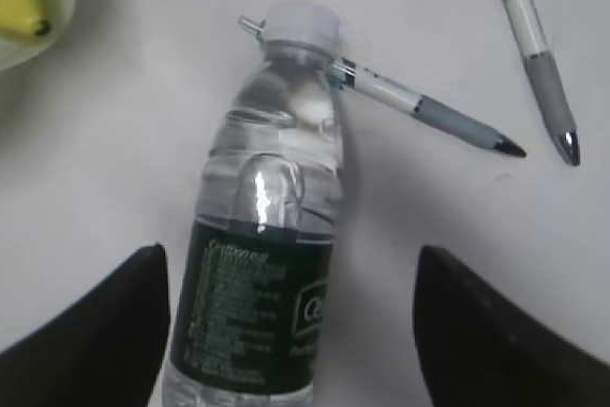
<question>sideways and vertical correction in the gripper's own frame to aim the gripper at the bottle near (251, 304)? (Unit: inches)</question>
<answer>left: 0.5; down: 1.8</answer>
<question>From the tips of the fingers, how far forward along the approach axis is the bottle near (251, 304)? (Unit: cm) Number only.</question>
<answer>5.7</answer>
